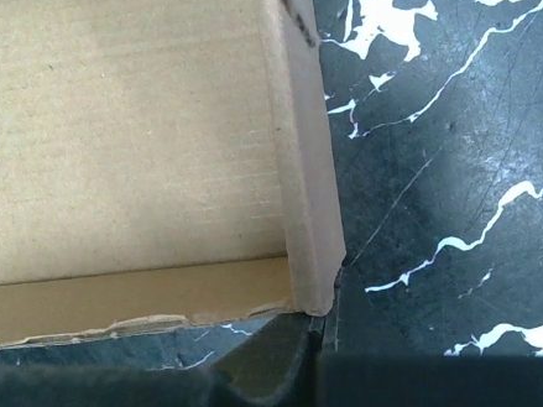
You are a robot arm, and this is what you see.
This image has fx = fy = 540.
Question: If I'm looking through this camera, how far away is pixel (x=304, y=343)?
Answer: It's 0.091 meters away.

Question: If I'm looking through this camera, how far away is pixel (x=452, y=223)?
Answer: It's 0.142 meters away.

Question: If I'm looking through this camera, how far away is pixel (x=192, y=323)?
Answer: It's 0.136 meters away.

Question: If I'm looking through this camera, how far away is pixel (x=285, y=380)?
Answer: It's 0.070 meters away.

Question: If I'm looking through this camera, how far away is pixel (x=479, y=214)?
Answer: It's 0.140 meters away.

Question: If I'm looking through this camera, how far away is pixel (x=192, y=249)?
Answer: It's 0.159 meters away.

